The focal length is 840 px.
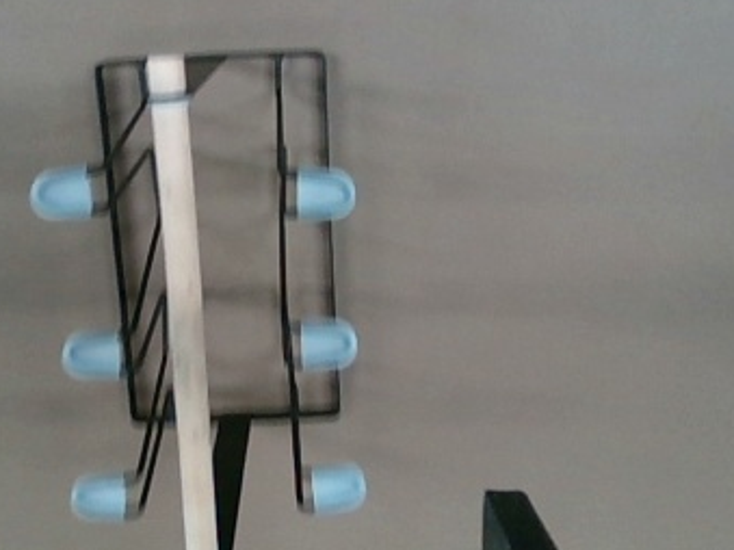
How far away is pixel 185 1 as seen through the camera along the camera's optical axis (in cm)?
45.4

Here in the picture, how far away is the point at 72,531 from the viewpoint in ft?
1.857

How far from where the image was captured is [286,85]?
18.69 inches

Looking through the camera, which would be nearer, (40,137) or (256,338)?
(40,137)

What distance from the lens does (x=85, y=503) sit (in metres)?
0.382

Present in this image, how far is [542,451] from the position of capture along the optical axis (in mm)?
567

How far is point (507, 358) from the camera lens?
1.782ft

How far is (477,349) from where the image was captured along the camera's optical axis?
0.540m

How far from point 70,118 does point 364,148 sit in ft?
0.570

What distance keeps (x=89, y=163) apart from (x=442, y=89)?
0.695 ft

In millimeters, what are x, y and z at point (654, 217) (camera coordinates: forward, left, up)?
(518, -171, 36)

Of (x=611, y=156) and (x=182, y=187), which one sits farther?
(x=611, y=156)

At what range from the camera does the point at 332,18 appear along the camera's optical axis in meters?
0.464

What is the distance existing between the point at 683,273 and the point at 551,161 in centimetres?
11.1

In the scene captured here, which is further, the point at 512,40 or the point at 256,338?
the point at 256,338

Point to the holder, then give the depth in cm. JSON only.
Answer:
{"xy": [224, 237], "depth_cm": 50.4}

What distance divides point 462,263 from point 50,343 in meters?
0.261

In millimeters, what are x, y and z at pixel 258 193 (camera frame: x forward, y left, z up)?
(496, 65, 49)
